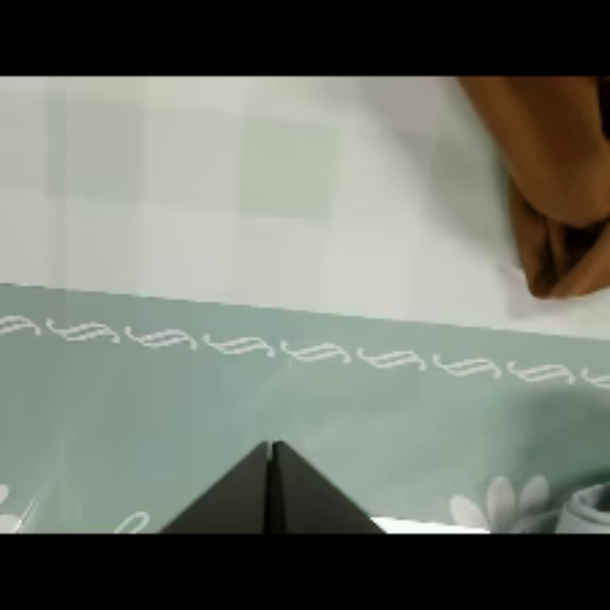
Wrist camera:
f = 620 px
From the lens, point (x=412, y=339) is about 0.31 m away.
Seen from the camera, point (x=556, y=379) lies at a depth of 0.32 m.
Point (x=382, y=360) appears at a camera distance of 0.31 m.
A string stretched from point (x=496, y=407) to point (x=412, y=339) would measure 0.06 m.
